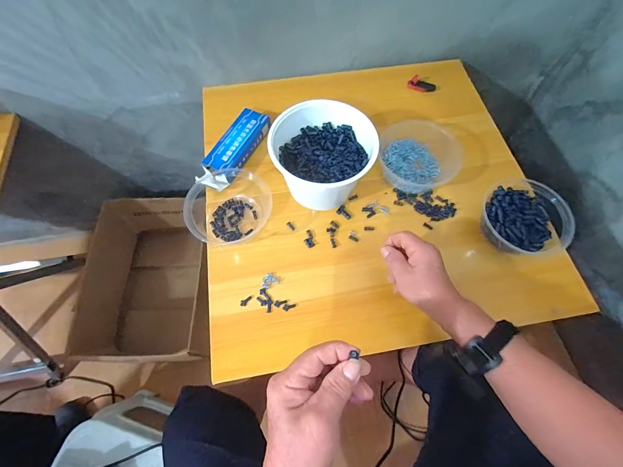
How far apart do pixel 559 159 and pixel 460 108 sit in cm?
42.0

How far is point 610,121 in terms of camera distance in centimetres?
68.2

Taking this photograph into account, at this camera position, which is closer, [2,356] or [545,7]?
[545,7]

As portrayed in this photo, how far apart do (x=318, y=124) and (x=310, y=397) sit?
0.428 meters

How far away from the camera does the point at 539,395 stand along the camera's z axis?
323 mm

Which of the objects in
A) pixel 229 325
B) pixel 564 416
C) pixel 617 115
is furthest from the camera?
pixel 617 115

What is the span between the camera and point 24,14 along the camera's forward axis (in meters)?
0.499

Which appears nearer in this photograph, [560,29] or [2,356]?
[560,29]

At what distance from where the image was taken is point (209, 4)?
0.540 m

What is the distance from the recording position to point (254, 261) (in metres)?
0.504

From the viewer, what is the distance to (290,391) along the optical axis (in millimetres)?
254

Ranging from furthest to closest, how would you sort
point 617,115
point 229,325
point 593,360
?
1. point 593,360
2. point 617,115
3. point 229,325

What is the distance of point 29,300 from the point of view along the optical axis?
3.162 ft

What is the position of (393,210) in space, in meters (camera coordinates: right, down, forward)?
(0.144, -0.041, 0.540)

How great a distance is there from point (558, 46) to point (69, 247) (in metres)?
1.576

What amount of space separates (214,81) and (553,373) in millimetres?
745

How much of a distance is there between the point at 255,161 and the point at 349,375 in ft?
1.441

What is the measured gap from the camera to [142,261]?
991mm

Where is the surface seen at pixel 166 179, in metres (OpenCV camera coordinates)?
(-0.435, -0.163, 0.922)

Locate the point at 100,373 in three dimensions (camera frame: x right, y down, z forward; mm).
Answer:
(-624, 413, 907)

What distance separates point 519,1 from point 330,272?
0.733m

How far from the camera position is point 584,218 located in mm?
787

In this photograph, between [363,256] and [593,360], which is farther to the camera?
[593,360]
